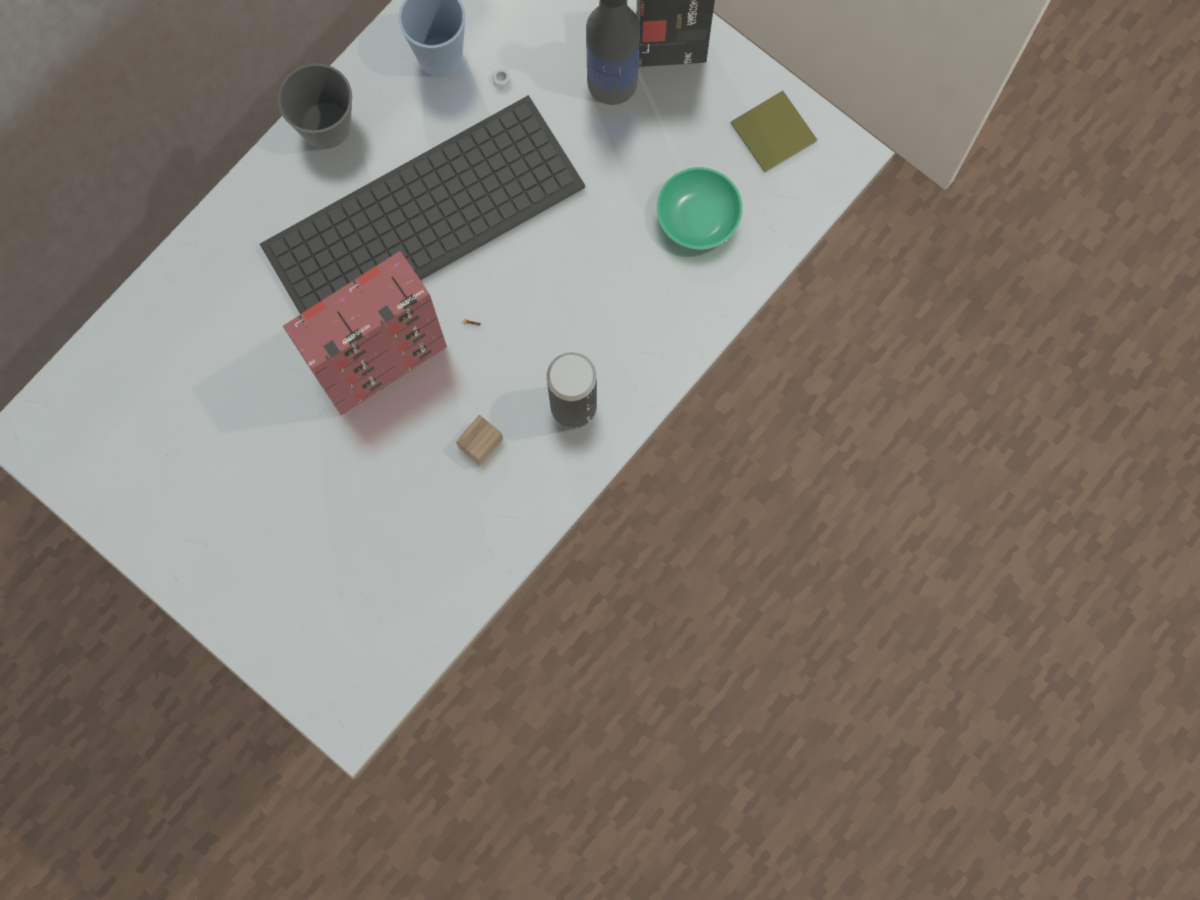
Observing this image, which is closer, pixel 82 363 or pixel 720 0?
pixel 82 363

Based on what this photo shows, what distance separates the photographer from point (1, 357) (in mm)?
2252

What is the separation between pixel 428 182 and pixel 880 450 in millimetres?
982

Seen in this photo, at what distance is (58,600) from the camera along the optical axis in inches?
102.54

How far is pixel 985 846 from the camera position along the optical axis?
2522 millimetres

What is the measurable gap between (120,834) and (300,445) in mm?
918

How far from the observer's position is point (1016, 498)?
2634 millimetres

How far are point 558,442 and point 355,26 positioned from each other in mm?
855

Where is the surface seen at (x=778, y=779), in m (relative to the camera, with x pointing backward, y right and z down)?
(-2.544, 0.266, 0.491)

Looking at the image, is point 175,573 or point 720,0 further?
point 720,0

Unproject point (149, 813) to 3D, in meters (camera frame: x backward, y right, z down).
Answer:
(-2.536, -0.669, 0.540)

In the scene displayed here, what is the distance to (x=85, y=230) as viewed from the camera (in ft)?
7.233

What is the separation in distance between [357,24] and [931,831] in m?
1.446

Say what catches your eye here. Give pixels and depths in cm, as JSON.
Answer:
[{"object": "keyboard", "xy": [429, 206], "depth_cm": 196.1}, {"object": "cup", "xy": [317, 104], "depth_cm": 200.3}]

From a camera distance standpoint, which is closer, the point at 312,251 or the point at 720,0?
the point at 312,251

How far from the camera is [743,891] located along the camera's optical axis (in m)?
2.509

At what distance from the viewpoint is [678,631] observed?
8.502ft

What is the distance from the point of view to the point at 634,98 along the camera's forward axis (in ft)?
6.587
